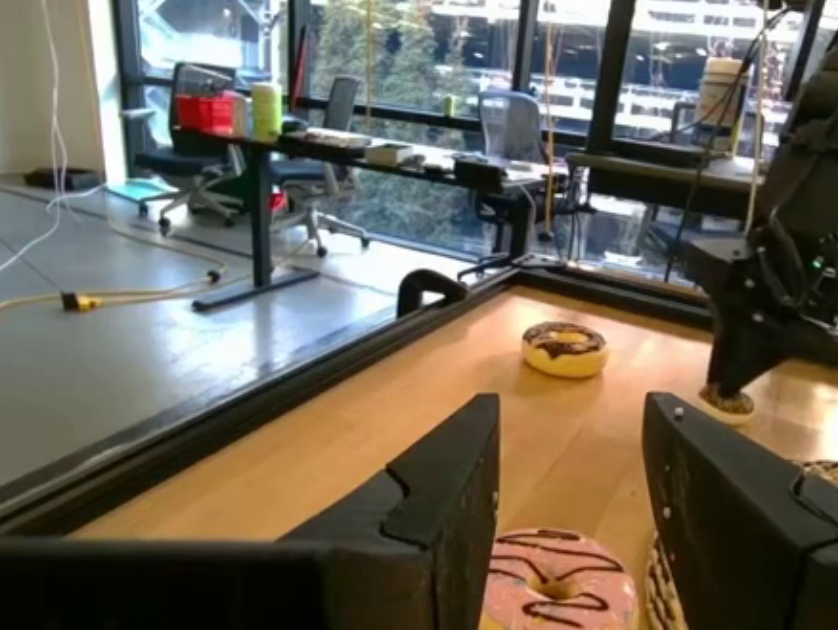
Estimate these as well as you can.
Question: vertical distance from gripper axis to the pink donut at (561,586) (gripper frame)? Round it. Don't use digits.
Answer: down: seventeen centimetres

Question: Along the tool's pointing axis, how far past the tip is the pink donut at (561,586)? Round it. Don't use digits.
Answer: fourteen centimetres

